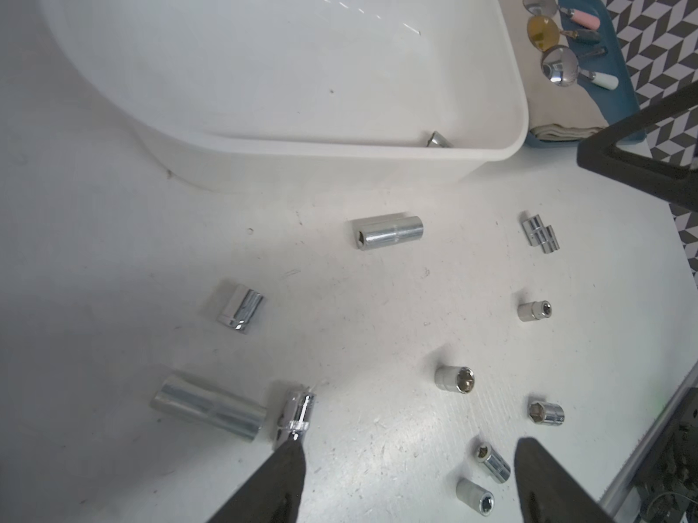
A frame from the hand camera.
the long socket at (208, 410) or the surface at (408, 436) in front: The long socket at (208, 410)
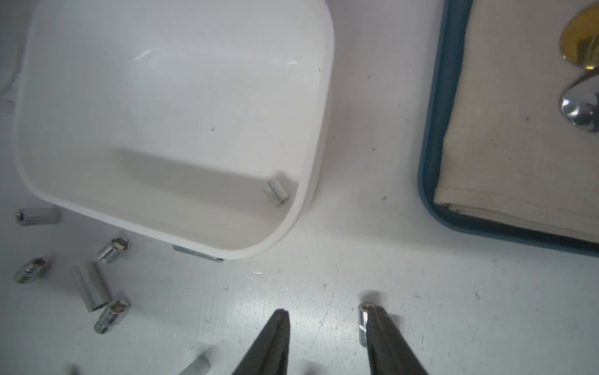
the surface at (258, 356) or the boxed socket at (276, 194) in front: The surface at (258, 356)
